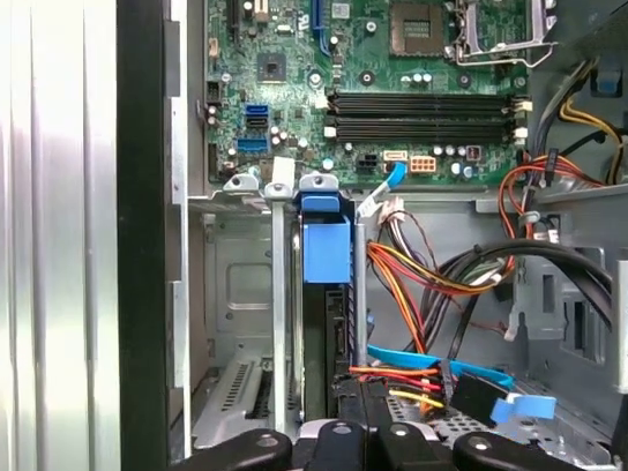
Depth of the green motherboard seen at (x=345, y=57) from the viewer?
Estimated at 34.2 cm.
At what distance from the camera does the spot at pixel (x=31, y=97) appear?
Around 35.2 cm.
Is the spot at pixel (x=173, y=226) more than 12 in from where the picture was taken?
no
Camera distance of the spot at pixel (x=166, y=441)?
Somewhere near 18.6 cm.
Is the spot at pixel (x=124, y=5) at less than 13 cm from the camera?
no
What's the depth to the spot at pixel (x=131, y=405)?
Approximately 18.3 cm.
